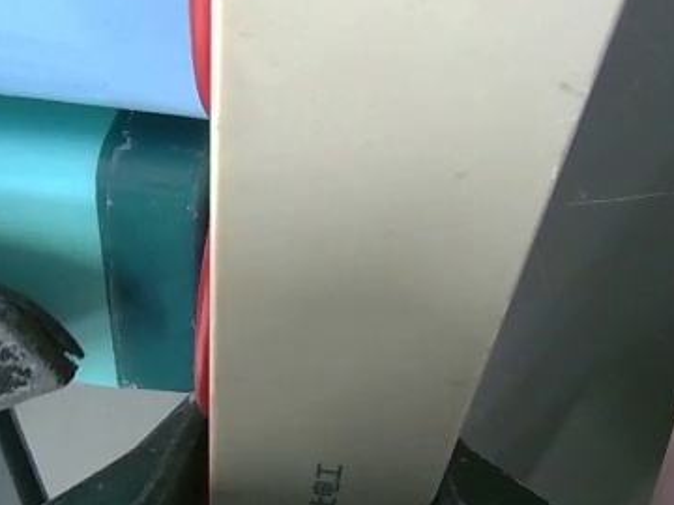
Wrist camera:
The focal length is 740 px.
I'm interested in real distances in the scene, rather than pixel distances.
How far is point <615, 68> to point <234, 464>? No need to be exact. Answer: Around 10 cm
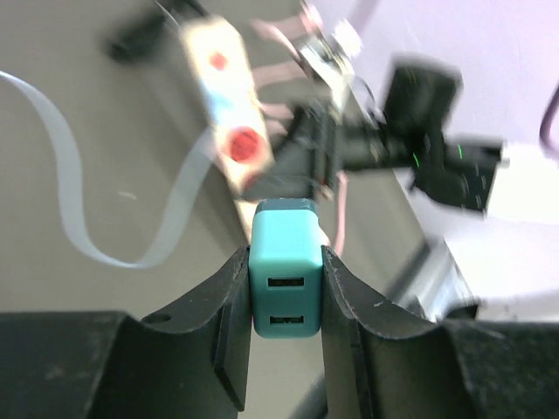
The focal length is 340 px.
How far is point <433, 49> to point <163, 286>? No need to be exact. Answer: Around 63 cm
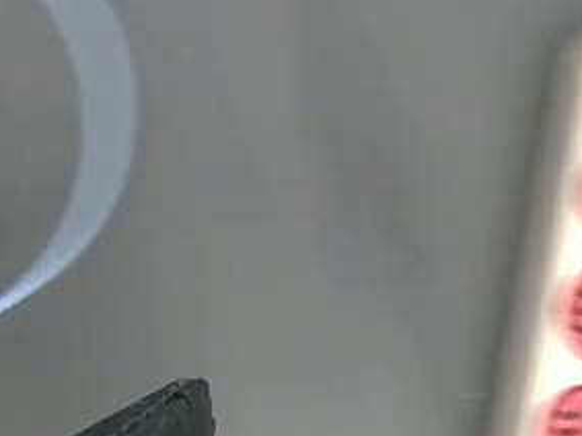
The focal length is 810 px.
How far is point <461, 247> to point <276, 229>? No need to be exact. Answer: Around 7 cm
